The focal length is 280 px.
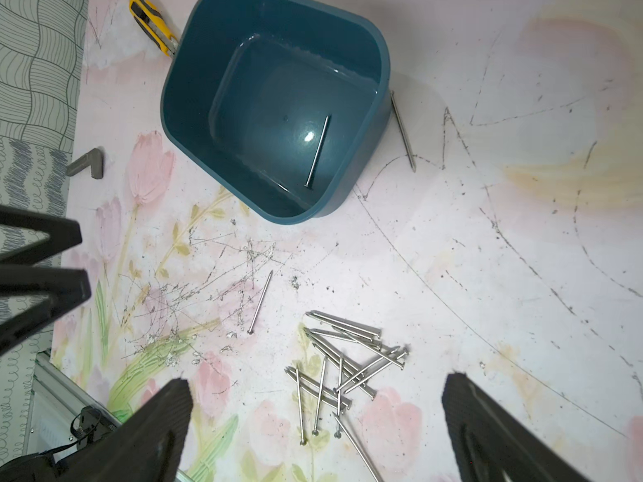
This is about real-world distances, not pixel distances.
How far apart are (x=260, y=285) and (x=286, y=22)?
0.257 m

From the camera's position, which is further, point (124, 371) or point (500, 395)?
point (124, 371)

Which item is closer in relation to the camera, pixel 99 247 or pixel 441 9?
pixel 441 9

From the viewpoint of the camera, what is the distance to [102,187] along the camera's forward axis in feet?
1.551

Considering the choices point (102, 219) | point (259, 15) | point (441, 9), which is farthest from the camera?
point (102, 219)

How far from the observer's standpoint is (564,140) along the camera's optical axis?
205 millimetres

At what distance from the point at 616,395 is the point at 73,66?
894 millimetres

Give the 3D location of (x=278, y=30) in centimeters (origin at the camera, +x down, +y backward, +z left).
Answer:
(-21.2, -29.1, 4.6)

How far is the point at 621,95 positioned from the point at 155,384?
1.862 feet

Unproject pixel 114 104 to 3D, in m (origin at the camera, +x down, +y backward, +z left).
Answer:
(-0.219, -0.461, 0.358)

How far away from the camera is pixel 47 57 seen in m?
0.505

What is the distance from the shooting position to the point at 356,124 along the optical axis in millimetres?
271

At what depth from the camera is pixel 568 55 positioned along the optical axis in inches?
8.06

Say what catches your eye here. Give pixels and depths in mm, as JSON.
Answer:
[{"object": "storage box", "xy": [187, 89], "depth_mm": 315}, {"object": "dark L-shaped bar", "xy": [88, 163], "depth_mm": 483}, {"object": "yellow utility knife", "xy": [149, 17], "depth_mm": 394}, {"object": "single nail", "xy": [260, 301], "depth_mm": 317}]

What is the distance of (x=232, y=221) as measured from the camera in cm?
34.3

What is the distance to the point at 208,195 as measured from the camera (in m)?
0.361

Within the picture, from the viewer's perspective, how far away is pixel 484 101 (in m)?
0.227

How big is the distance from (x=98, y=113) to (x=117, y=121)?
6.6 centimetres
